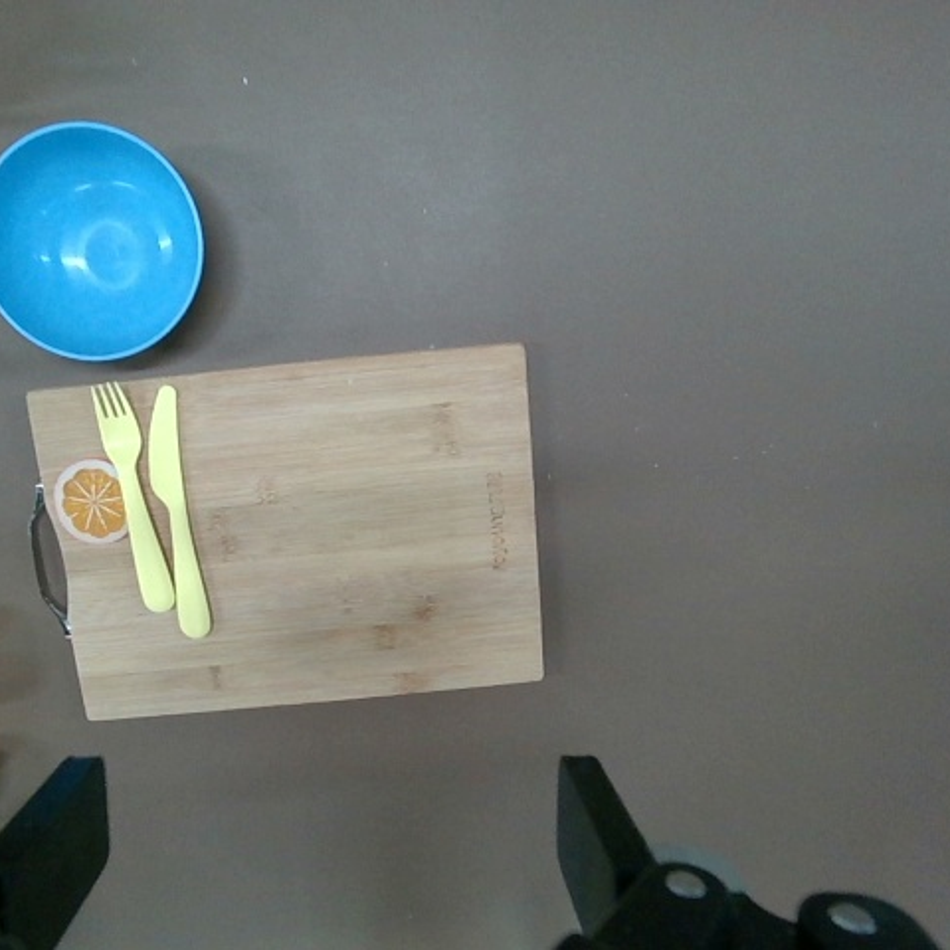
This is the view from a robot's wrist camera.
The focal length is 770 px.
[request] Would a move to the left bring the gripper in line with the orange at column 88, row 489?
1: No
2: Yes
[reply] 2
[request] Would a move to the left bring the gripper in line with the blue bowl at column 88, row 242?
1: Yes
2: No
[reply] 1
[request] In the hand cam, gripper up or down to aim squarely at the cutting board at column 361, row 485?
1: down
2: up
[reply] 2
[request] find the forward offset of the cutting board from the fingertips along the gripper's pointing direction
1: 81.2 centimetres
2: 35.6 centimetres
3: 53.8 centimetres
[reply] 2
[request] Along the approach direction, how far is the orange at column 88, row 489 past the fingertips?
1: 74.9 centimetres
2: 35.0 centimetres
[reply] 2
[request] How far ahead, along the approach direction, is the blue bowl from the gripper fingers?
1: 72.3 centimetres
2: 33.7 centimetres
3: 155.4 centimetres
4: 334.0 centimetres
[reply] 2
[request] In the eye-in-hand camera, how far vertically is the orange at column 88, row 489 from the gripper's approach line?
1: down: 2.7 centimetres
2: up: 2.7 centimetres
[reply] 2
